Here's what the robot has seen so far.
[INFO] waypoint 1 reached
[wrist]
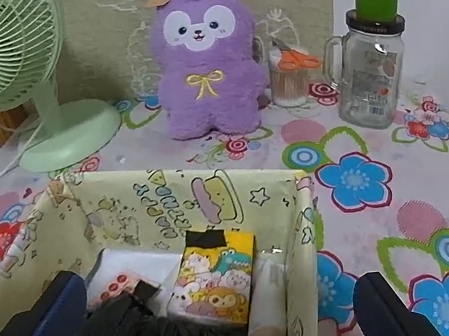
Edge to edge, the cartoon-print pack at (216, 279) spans five centimetres.
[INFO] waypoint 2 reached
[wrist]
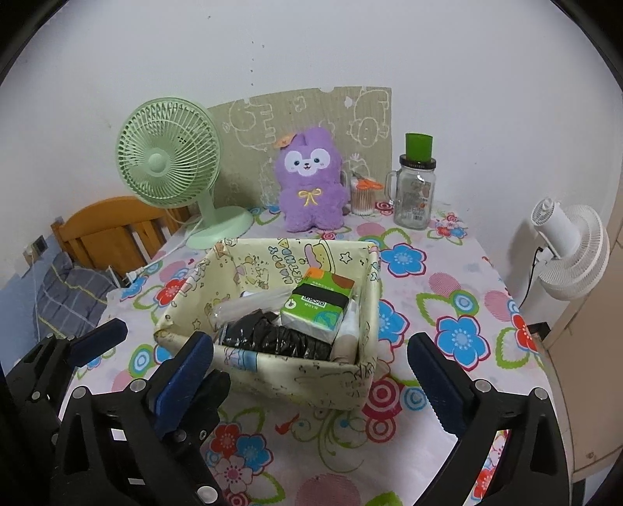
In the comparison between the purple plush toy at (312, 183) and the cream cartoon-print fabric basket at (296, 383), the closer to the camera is the cream cartoon-print fabric basket.
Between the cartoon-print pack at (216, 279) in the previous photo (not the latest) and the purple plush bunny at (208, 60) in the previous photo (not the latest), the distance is twenty-seven centimetres.
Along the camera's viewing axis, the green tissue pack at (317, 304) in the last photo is twenty-two centimetres out.
